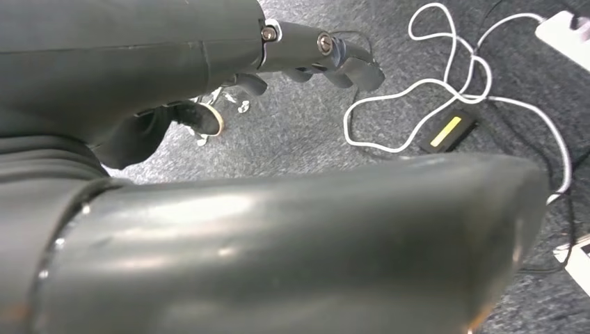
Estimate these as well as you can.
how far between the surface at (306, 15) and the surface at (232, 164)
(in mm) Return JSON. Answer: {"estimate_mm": 515}
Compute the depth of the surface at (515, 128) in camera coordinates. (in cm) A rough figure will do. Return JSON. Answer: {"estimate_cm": 51}
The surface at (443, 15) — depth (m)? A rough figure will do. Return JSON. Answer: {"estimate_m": 0.66}
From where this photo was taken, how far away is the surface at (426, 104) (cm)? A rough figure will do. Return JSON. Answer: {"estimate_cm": 61}
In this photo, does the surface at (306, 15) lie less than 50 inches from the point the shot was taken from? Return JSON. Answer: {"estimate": true}
